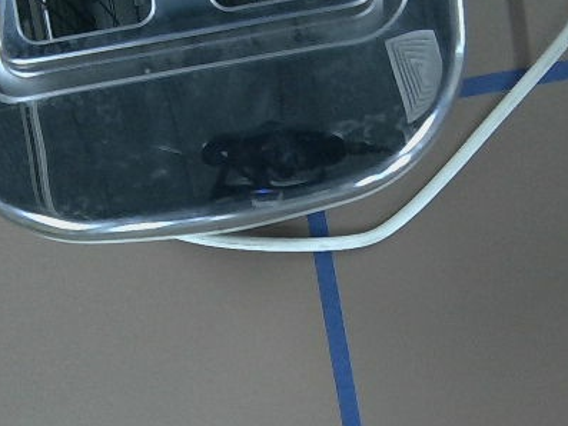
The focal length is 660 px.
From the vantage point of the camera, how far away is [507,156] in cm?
36.5

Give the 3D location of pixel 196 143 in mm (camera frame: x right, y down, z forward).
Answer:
(-24, -19, 179)

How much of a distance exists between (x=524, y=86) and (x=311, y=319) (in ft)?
0.55

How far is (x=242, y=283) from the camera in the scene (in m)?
0.36

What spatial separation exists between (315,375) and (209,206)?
208mm

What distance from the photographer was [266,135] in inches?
7.05

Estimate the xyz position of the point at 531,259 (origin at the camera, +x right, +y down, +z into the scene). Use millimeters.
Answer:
(132, 25, 366)

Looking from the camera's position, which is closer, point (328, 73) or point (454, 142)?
point (328, 73)

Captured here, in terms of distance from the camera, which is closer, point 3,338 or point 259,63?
point 259,63

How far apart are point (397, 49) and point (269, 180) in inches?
1.91

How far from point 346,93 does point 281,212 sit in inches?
1.44

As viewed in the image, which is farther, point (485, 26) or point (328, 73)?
point (485, 26)

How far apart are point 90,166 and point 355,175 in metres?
0.07

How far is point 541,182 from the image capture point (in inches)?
14.39

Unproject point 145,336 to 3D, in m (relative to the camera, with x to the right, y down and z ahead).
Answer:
(-0.077, 0.069, 0.364)

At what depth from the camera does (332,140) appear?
18.0 cm

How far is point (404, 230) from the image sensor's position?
365 mm

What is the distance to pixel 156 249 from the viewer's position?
0.36 meters

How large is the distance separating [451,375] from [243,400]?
0.11 m

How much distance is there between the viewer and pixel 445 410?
0.37 metres

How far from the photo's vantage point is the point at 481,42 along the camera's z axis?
365 millimetres
